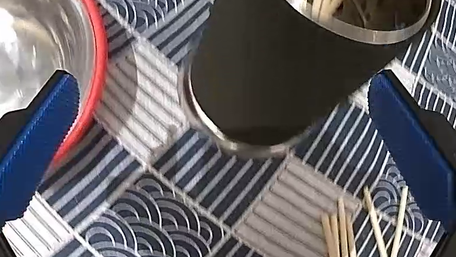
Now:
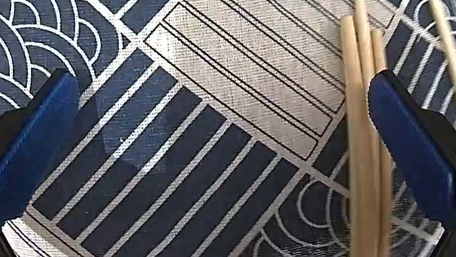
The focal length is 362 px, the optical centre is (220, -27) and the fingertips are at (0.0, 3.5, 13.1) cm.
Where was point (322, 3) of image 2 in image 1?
[322, 205]
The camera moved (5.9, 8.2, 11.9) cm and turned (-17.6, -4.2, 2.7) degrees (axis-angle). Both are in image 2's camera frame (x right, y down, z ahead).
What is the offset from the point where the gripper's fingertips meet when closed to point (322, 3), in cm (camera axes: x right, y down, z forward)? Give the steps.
Same point in image 1: (322, 205)
Lens distortion: too large to triangulate
Depth by eye ≈ 13.7 cm
Right of the camera = (x − centre x) × depth ÷ focal length = (322 − 220) × 13.7 ÷ 362 = 3.9 cm
Down from the camera = (y − centre y) × depth ÷ focal length = (3 − (-27)) × 13.7 ÷ 362 = 1.1 cm
From the fingertips = (right, down, depth) − fingertips = (3.9, 1.1, 13.7) − (0.0, 3.5, 13.1) = (3.9, -2.4, 0.6) cm
Would closing now pinch that exact spot? no
